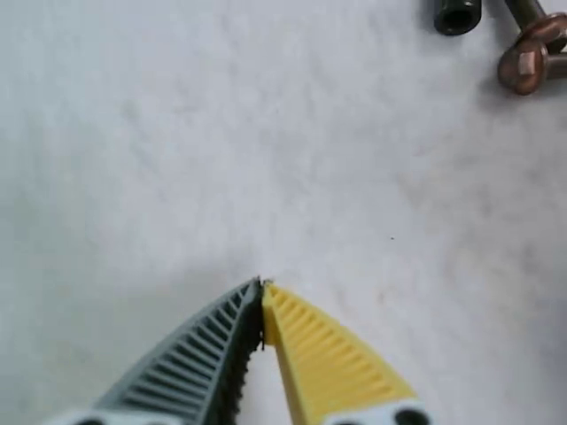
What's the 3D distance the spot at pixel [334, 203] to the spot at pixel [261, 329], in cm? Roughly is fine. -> 6 cm.
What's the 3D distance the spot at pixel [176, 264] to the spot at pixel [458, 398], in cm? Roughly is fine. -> 11 cm.
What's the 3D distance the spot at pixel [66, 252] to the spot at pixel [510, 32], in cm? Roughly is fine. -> 21 cm.
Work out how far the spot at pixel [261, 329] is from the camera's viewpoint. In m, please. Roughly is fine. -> 0.12 m.
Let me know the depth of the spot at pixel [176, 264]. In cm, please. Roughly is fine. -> 16 cm.
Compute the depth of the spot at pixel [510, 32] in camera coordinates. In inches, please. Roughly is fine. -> 7 in.
